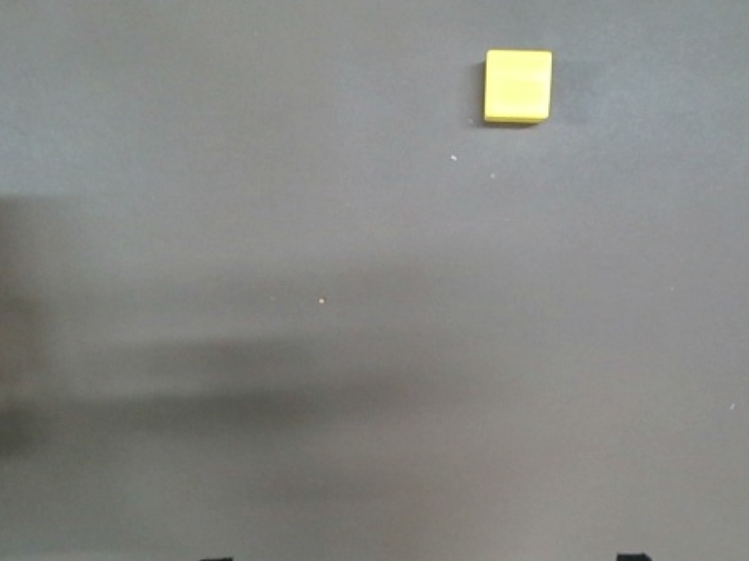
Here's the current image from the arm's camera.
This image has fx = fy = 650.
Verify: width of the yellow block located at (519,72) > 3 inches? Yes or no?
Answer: No.
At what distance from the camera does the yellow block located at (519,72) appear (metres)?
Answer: Close to 0.493 metres.
